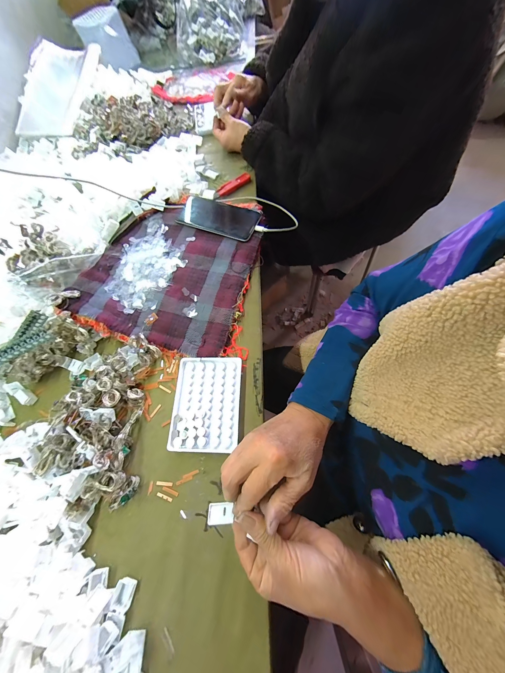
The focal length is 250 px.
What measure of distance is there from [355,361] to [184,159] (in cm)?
57.9

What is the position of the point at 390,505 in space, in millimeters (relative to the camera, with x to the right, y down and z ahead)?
(146, 179, 264)

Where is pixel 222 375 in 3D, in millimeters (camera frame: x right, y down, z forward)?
(-45, 57, 367)

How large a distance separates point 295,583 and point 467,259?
0.307 metres

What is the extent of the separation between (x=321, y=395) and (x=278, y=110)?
2.012 ft

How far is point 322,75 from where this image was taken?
1.337ft

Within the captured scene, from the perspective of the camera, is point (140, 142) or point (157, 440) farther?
point (140, 142)

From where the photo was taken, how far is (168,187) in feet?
1.744

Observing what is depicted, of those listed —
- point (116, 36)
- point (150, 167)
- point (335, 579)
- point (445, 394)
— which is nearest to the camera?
point (445, 394)

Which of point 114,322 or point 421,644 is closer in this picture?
point 421,644

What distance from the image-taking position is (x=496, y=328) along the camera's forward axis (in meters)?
0.166

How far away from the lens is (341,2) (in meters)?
0.366

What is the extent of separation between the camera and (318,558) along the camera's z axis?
0.228 m

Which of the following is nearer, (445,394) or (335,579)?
(445,394)

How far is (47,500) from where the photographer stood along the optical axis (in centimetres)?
31.1

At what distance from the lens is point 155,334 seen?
0.400 m

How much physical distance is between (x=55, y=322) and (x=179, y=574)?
15.90 inches

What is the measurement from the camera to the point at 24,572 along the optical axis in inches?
10.57

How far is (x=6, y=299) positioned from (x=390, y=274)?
595 mm

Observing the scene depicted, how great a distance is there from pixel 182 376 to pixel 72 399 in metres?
0.156

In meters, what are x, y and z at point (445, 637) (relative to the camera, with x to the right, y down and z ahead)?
(0.152, 0.237, 0.195)

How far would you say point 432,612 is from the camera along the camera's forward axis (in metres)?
0.202

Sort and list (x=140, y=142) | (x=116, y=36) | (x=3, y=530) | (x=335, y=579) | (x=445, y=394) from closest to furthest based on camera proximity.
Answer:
(x=445, y=394), (x=335, y=579), (x=3, y=530), (x=140, y=142), (x=116, y=36)
